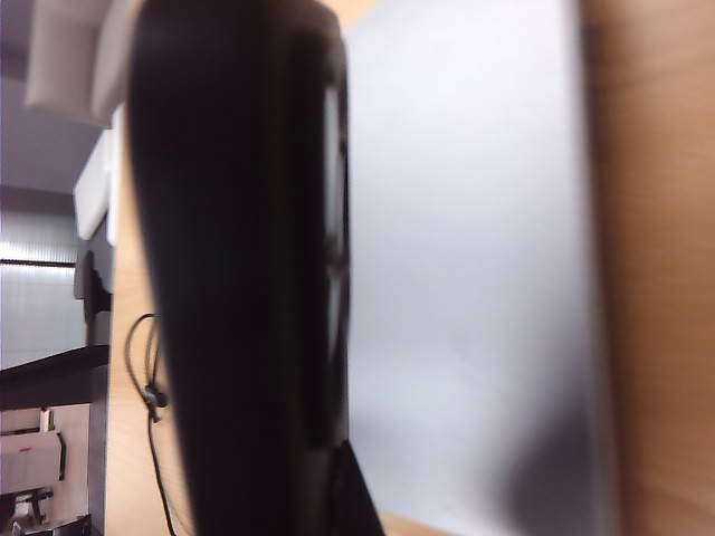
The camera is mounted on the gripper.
Let me know the depth of the spot at pixel <540, 245>. In cm, please. 15.8 centimeters.
Let me know the depth of the phone at pixel <222, 279>. In cm, please. 5.6 centimeters.
Let me know the depth of the spot at pixel <15, 437>. In cm, please. 364.6 centimeters.
Let me know the depth of the spot at pixel <2, 288>. In cm, please. 337.8 centimeters.
Let me know the depth of the spot at pixel <584, 424>. In cm, please. 14.3 centimeters.
Let me know the depth of the spot at pixel <371, 419>. In cm, please. 21.9 centimeters.
Which is the far one, the spot at pixel <511, 447> or the spot at pixel <234, 469>? The spot at pixel <511, 447>.
